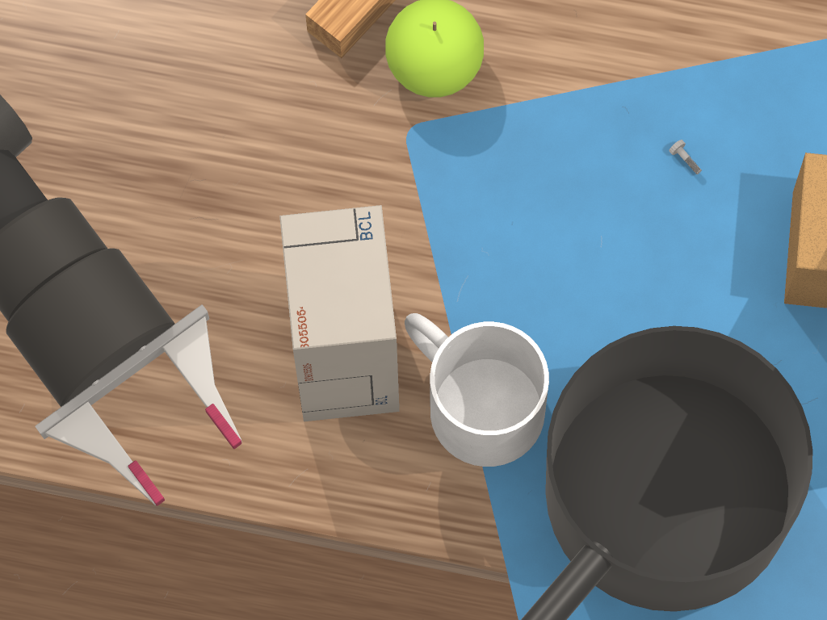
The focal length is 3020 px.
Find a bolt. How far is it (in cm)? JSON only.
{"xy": [684, 155], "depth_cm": 208.5}
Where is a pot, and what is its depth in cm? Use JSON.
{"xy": [672, 471], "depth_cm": 201.8}
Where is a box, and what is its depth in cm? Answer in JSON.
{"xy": [341, 312], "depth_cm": 188.9}
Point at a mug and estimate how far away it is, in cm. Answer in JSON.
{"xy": [484, 389], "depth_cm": 203.7}
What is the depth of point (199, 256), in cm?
207.3
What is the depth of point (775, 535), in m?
2.00
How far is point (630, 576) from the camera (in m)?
1.92
